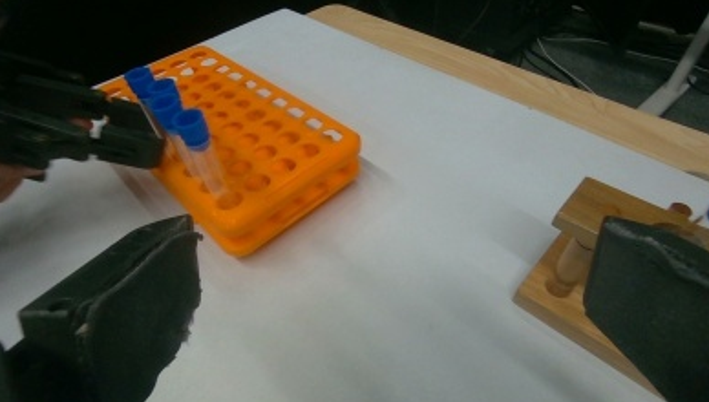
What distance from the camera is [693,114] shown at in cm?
135.1

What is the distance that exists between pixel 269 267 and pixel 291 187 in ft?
0.20

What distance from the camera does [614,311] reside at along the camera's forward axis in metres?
0.08

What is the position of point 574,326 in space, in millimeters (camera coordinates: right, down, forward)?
(124, 71, 223)

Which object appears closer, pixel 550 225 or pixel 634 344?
pixel 634 344

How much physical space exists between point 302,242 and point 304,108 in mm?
110

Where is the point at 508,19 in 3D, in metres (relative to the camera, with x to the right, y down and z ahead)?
(0.574, -0.676, 1.485)

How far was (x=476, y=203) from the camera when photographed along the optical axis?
0.31 metres

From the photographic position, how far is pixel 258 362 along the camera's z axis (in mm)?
232

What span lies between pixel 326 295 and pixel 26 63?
0.25 meters

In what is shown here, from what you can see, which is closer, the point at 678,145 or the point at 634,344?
the point at 634,344

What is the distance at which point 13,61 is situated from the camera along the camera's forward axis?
0.25 metres

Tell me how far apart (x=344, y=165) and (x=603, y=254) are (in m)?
0.22

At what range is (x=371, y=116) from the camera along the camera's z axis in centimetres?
39.5

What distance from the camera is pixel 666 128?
387 millimetres

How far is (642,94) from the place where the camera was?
4.803 ft

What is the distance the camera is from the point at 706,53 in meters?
1.57

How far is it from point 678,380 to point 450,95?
1.226 feet

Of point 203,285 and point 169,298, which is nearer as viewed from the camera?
point 169,298

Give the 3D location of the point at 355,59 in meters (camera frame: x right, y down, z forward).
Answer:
(0.001, -0.169, 0.475)

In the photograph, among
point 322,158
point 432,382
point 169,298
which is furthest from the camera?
point 322,158

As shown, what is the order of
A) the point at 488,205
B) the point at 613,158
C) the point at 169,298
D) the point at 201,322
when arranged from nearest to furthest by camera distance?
the point at 169,298
the point at 201,322
the point at 488,205
the point at 613,158

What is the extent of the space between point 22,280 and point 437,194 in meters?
0.32
